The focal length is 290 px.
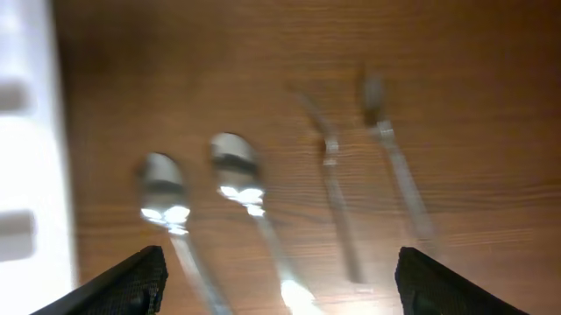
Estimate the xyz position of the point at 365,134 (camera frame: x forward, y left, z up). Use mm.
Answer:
(270, -84, 21)

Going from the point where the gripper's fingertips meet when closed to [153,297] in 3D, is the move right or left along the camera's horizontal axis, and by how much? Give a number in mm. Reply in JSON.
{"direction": "left", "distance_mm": 38}

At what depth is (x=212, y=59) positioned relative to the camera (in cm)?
25.9

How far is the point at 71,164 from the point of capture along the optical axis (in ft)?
0.804

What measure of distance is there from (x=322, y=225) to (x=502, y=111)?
0.712 feet

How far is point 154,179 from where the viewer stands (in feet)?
0.821

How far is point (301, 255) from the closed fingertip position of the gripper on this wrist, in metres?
0.177

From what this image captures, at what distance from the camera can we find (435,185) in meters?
0.275

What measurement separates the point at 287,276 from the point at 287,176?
9.1 centimetres

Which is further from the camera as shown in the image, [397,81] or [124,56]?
[397,81]

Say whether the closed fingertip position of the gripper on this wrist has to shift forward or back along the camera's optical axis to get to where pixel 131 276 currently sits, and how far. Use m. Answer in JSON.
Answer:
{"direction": "back", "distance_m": 0.020}

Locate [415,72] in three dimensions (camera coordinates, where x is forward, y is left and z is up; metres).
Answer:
(0.277, -0.135, 0.083)

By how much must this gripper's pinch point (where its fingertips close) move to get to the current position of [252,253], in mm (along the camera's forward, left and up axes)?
(162, 22, -53)

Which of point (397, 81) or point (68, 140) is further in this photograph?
point (397, 81)

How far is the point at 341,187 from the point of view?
0.266 meters

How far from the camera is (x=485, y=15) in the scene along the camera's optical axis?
286 mm

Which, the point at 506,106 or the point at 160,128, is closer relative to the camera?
the point at 160,128

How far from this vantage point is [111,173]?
0.248 meters

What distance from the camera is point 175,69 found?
25.5cm

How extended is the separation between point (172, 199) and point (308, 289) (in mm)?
149

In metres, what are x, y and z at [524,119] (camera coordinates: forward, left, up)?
(0.286, -0.251, 0.038)

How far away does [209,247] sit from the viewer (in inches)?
9.99

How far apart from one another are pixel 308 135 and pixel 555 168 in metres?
0.257

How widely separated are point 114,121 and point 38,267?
4.84 inches

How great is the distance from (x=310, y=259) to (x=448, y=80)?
221 millimetres
